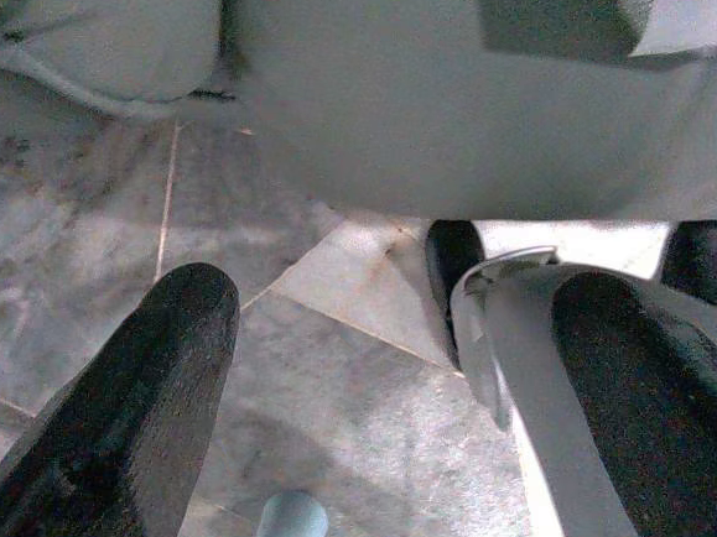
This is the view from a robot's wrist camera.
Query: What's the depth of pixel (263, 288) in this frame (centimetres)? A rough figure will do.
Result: 64 cm.
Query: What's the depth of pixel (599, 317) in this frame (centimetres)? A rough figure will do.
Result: 9 cm.
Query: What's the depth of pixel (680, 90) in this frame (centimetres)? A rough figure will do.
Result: 15 cm.
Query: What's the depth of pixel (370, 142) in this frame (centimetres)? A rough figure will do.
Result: 19 cm.
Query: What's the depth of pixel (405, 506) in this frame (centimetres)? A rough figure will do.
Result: 66 cm.
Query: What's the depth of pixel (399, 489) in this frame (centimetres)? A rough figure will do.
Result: 66 cm.
